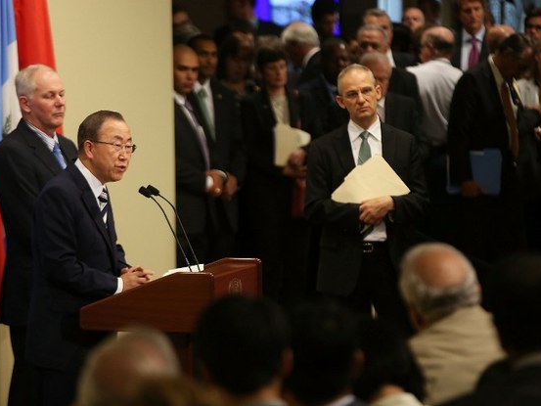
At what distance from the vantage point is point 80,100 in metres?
13.2

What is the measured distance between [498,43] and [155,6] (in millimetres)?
3074

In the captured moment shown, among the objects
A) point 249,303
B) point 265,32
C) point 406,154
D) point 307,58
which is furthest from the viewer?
point 265,32

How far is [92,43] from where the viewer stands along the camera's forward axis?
13.4m

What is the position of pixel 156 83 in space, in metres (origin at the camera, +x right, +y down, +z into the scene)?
(-0.66, -0.69, 14.23)

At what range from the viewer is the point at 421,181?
12.3 meters

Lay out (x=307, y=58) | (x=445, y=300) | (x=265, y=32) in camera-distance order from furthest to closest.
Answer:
(x=265, y=32) → (x=307, y=58) → (x=445, y=300)

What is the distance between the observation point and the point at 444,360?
670cm

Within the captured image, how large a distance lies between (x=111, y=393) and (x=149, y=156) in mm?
9484

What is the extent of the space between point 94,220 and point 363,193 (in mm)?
2408

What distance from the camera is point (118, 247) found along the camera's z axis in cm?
1049

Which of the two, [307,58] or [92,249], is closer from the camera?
[92,249]

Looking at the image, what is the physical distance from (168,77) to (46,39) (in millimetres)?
2005

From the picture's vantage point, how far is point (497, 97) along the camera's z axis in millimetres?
15880

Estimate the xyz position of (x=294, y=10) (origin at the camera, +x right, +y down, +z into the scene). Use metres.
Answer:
(0.23, -1.84, 23.44)

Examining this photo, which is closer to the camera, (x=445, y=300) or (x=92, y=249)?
(x=445, y=300)

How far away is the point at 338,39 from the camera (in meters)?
16.7

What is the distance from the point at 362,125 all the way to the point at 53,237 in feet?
10.2

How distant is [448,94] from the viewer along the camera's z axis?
16.6m

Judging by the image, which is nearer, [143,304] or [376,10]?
[143,304]

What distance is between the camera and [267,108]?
52.2ft

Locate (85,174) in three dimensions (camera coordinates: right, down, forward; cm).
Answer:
(-74, -11, 982)

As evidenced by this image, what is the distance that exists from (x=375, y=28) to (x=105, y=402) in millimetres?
12281
